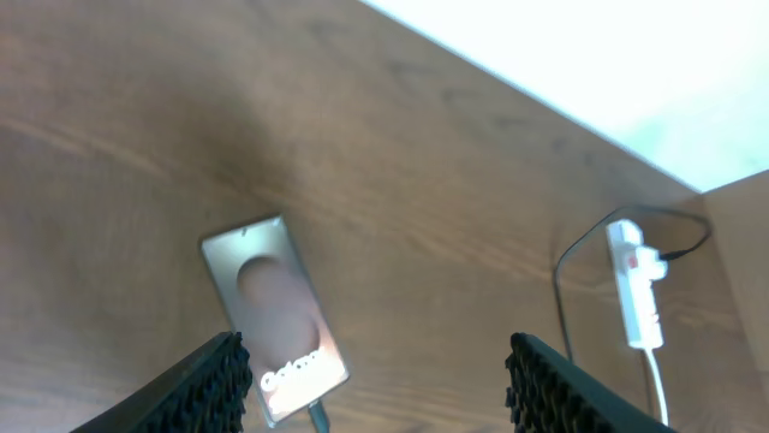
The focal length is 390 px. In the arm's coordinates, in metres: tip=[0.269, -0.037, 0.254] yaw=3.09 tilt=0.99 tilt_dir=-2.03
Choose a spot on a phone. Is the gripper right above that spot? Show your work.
Phone: pixel (268, 295)
Where the gripper would land: (212, 378)
Offset right in the picture ≈ 0.034 m
Offset up in the picture ≈ 0.068 m
Picture right, in the arm's axes = (cos(yaw), sin(yaw)) = (cos(3.09), sin(3.09)) = (-0.999, 0.052)
Picture up, in the arm's axes = (-sin(yaw), cos(yaw)) = (-0.052, -0.999)
Move = offset right × picture right + offset up × picture up = 0.034 × (-0.999, 0.052) + 0.068 × (-0.052, -0.999) = (-0.038, -0.066) m
New position = tip + move = (0.269, -0.037) + (-0.038, -0.066) = (0.231, -0.103) m
Length of the move = √((-0.038)² + (-0.066)²) = 0.076 m
Lined up (within 0.02 m)? 0.076 ≥ 0.02, so no
